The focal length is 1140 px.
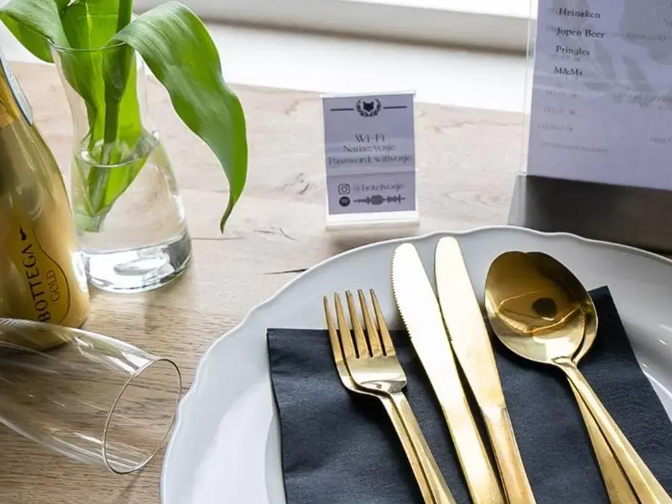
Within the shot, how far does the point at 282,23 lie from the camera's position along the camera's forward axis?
1.45 metres

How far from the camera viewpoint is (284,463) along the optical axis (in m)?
0.61

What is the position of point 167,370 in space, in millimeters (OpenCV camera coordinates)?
(-104, 73, 697)

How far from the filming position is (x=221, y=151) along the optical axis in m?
0.64

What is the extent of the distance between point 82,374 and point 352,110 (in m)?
0.27

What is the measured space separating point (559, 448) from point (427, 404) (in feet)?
0.24

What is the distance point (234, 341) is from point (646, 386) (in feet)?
0.76

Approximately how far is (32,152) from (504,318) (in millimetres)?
296

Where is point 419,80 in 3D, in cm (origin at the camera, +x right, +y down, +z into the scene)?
(10, -20, 133)

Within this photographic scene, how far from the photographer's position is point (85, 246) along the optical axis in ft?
2.46

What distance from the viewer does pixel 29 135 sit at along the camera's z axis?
654mm

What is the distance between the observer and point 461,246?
744 millimetres

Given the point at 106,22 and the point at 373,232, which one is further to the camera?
the point at 373,232

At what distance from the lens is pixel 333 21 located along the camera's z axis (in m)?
1.43

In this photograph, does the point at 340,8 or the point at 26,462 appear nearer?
the point at 26,462

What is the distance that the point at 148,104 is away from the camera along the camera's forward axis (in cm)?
81

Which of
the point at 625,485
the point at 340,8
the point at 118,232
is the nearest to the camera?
the point at 625,485

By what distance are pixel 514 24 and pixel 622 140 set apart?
1.93ft

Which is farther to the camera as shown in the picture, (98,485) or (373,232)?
(373,232)

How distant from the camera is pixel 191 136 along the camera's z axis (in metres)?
0.92

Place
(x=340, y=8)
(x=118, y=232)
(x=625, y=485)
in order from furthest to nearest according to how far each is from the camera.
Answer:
1. (x=340, y=8)
2. (x=118, y=232)
3. (x=625, y=485)

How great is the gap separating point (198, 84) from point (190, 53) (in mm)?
18

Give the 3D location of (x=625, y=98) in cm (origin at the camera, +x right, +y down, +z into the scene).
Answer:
(19, -10, 78)
